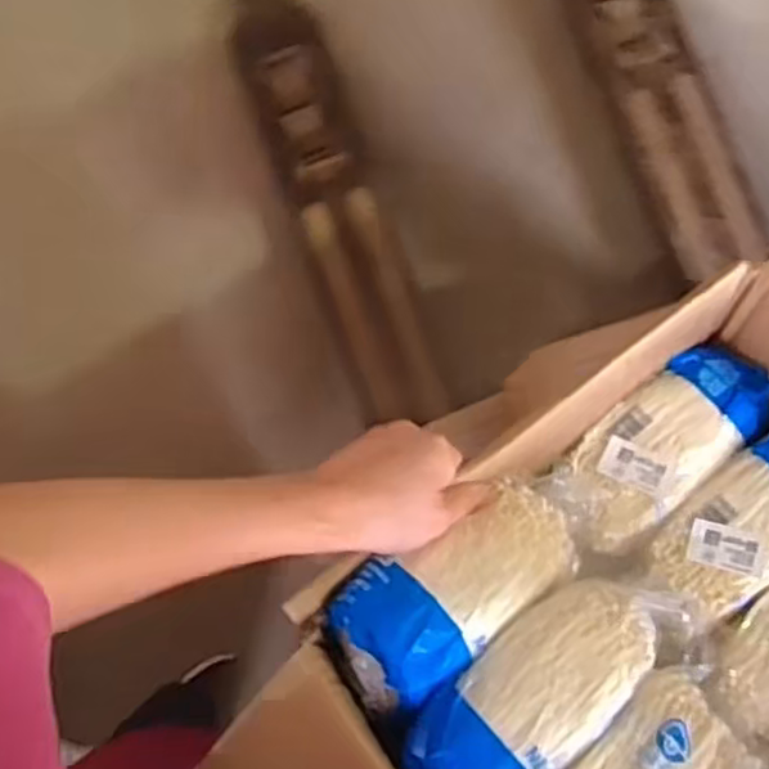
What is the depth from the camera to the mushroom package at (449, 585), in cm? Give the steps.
Opposite edges: (350, 682), (560, 507)
True span across the line of sight ≈ 15.9 cm
Span in the image = sqrt((560 - 350)^2 + (682 - 507)^2) = 273 px
Focal length ≈ 880 px
Depth = focal length * true span / span in the image = 880 * 15.9 / 273 = 51.3 cm
